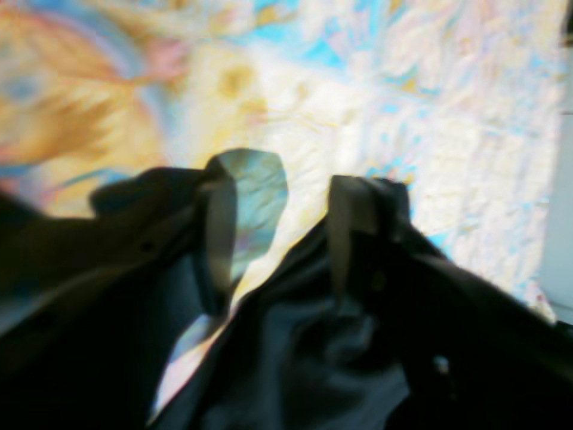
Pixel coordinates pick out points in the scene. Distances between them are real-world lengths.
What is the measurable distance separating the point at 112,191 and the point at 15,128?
25 mm

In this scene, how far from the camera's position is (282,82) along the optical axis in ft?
0.406

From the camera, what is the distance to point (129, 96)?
89 millimetres

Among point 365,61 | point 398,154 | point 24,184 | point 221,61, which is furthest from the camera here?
point 398,154

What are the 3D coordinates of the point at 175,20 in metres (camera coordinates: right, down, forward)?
(-0.032, -0.056, 0.093)

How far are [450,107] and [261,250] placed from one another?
0.605 ft

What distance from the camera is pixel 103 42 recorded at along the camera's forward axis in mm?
83

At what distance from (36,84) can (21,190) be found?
0.025 m

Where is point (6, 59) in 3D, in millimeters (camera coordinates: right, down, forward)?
(-61, -34, 71)

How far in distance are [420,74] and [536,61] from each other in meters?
0.281

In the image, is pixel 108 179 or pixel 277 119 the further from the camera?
pixel 277 119

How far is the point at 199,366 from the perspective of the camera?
0.115 meters

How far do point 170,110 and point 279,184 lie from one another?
5.1 cm

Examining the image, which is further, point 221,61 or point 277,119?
point 277,119

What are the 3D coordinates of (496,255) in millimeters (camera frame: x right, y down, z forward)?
(264, 51, 399)

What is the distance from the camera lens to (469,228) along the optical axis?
12.18 inches

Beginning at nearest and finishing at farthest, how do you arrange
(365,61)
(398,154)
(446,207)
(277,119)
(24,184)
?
(24,184) → (277,119) → (365,61) → (398,154) → (446,207)

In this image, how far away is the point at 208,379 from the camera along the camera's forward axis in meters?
0.117

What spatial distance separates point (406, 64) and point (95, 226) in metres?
0.174

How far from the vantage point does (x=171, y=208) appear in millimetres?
101

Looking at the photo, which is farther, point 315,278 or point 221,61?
point 315,278

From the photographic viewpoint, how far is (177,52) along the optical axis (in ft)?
0.313

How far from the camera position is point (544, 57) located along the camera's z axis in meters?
0.382
